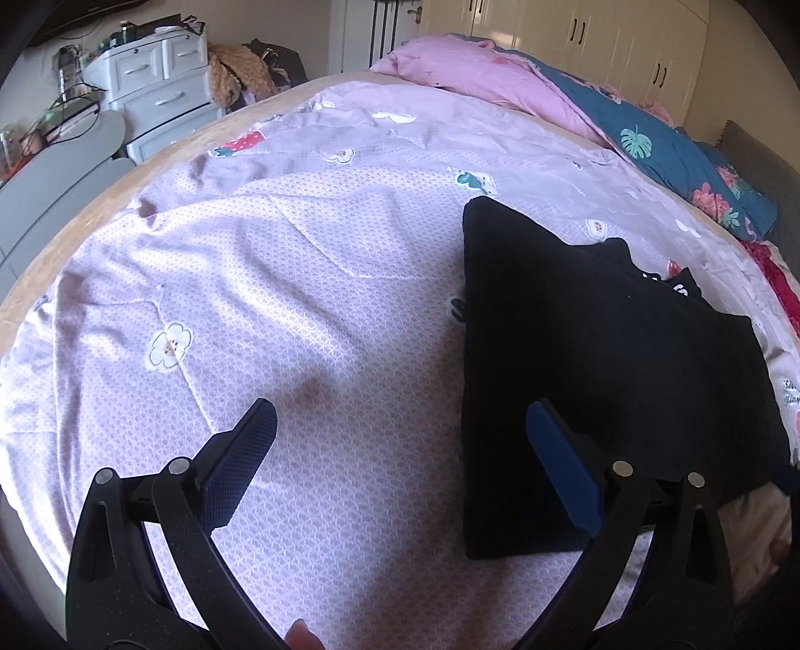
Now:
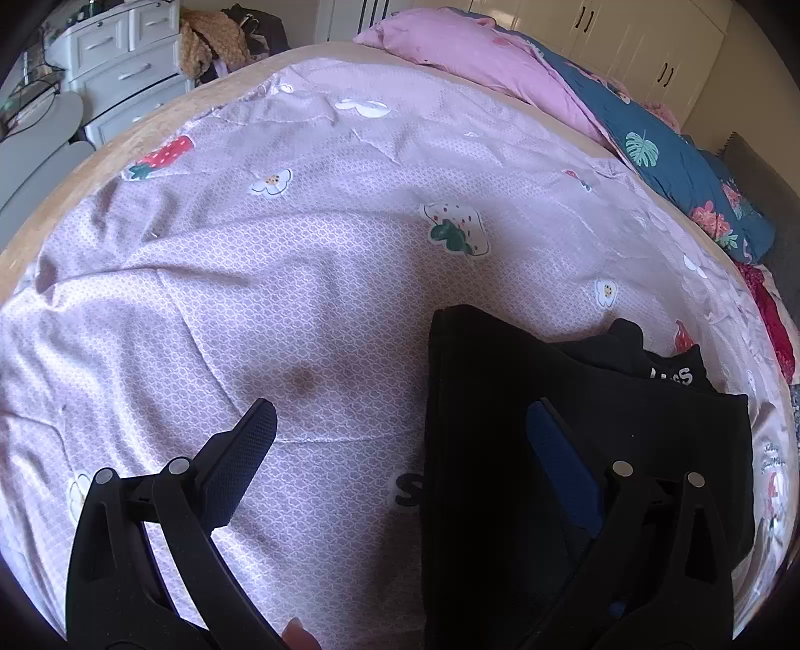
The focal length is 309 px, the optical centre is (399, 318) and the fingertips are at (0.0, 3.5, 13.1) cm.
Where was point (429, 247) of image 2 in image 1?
[457, 187]
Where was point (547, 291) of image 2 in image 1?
[546, 221]
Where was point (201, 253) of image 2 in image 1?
[298, 187]
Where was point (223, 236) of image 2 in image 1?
[315, 176]
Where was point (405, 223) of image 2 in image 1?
[439, 173]
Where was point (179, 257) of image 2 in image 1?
[279, 190]
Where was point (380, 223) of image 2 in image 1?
[423, 172]
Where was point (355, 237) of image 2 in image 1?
[406, 180]
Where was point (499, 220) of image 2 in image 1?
[505, 181]
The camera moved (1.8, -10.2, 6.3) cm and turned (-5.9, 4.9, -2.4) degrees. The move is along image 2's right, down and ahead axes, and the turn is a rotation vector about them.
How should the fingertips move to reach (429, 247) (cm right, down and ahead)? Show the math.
Match in image 1: (457, 187)
Lens distortion: too large to triangulate
Estimated depth ≈ 19.2 cm
Right of the camera = (x - centre x) × depth / focal length = (429 - 399) × 19.2 / 309 = 1.9 cm
Down from the camera = (y - centre y) × depth / focal length = (247 - 318) × 19.2 / 309 = -4.4 cm
Offset = (right, down, depth) - fingertips = (1.9, -4.4, 19.2) - (0.0, 3.5, 13.1) = (1.9, -7.9, 6.1) cm
Is that point where the fingertips would close? no
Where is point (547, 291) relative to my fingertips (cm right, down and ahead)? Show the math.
Match in image 1: (546, 221)
Lens distortion: too large to triangulate
Estimated depth ≈ 21.5 cm
Right of the camera ≈ 11.2 cm
Down from the camera ≈ -2.1 cm
Offset = (right, down, depth) - fingertips = (11.2, -2.1, 21.5) - (0.0, 3.5, 13.1) = (11.2, -5.6, 8.4) cm
Is that point where the fingertips would close? no
